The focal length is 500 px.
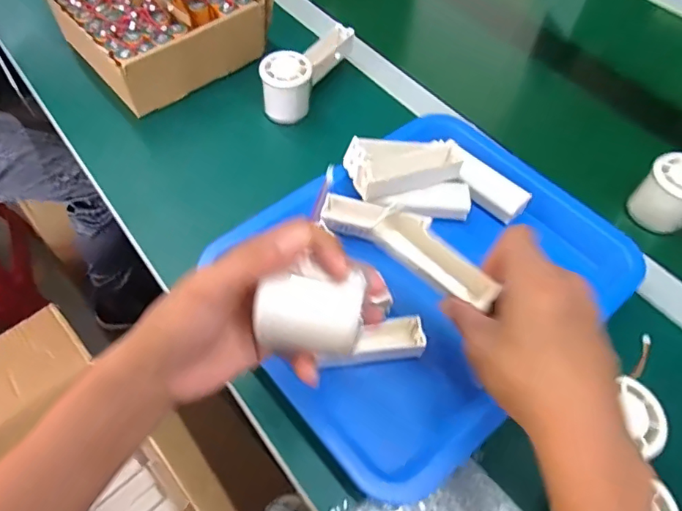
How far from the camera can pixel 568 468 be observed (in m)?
0.252

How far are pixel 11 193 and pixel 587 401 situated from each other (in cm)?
92.9

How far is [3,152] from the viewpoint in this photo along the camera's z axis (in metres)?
0.786

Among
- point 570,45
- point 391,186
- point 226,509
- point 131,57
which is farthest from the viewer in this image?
point 570,45

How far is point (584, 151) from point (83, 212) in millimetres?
1006

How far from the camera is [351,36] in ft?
2.101

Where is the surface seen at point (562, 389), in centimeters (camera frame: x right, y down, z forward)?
(11.2, 6.8, 26.6)

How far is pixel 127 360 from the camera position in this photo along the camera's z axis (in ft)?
0.948

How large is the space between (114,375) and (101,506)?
0.705 meters

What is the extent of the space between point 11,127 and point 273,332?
0.818 m

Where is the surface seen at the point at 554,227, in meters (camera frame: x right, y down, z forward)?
(0.204, -0.027, 0.502)

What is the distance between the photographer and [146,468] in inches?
33.66

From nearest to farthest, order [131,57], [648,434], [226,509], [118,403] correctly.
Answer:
[118,403] < [648,434] < [131,57] < [226,509]

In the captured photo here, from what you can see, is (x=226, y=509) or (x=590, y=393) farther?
(x=226, y=509)

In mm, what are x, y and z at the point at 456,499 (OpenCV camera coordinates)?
(83, 178, 374)

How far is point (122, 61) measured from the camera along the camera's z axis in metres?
0.514

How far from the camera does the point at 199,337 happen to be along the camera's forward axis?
0.291 m

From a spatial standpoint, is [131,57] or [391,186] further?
[131,57]

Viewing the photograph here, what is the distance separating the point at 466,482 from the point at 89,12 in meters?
0.619

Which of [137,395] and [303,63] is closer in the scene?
[137,395]

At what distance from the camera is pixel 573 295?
0.290m

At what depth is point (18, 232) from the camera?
113.3cm

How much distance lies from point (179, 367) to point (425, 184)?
298mm
